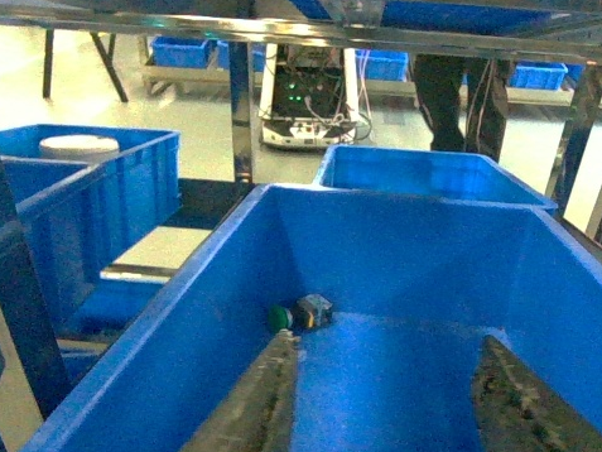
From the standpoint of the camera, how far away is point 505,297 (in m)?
0.642

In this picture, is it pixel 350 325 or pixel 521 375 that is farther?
pixel 350 325

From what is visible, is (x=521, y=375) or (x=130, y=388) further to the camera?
(x=130, y=388)

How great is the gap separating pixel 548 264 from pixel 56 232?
0.558 metres

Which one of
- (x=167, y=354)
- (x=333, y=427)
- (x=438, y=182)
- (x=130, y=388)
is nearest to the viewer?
(x=130, y=388)

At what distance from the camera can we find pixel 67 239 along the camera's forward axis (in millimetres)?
633

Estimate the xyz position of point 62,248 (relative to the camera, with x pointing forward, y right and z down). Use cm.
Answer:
(61.8, -28.4, 2.7)

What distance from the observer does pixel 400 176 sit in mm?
1070

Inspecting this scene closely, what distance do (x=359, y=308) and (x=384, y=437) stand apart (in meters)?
0.222

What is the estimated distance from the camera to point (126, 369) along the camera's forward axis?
282 millimetres

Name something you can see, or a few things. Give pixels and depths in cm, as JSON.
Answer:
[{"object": "green button", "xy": [299, 313], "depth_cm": 64.5}]

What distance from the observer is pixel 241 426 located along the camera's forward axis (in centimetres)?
7.2

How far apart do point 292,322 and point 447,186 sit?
0.569 meters

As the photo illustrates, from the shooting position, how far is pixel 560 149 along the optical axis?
0.989 metres

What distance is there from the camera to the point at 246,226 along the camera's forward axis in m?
0.530

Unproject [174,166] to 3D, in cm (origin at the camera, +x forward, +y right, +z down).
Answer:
(107.5, -26.3, -12.5)

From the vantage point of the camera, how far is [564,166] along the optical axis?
3.232 ft

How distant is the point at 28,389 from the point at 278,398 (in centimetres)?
34.6
